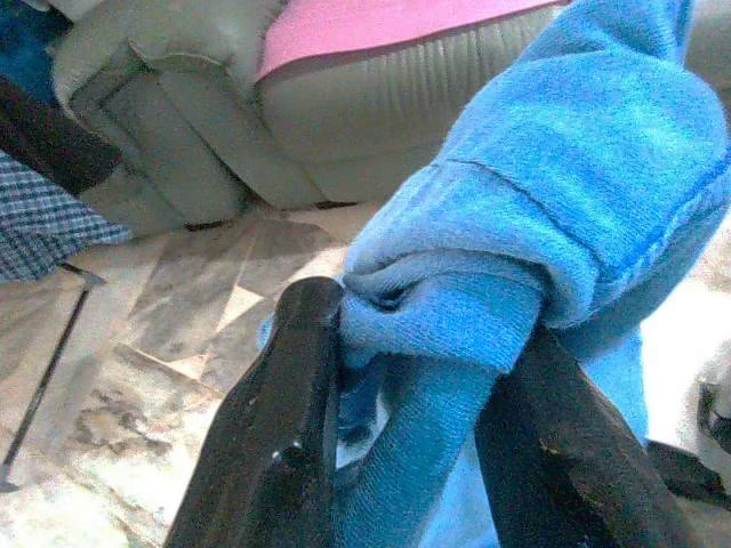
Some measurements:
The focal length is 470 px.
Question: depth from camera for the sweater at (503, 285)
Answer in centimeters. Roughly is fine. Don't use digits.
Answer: Seven centimetres

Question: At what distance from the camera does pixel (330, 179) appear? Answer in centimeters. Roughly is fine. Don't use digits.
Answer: One hundred four centimetres

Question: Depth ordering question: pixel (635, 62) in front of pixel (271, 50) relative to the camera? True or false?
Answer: True

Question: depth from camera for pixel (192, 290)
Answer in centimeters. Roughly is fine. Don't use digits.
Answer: One hundred fifteen centimetres

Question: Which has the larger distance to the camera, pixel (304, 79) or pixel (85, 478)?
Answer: Pixel (85, 478)

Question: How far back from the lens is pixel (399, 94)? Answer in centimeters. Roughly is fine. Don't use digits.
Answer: Eighty-three centimetres

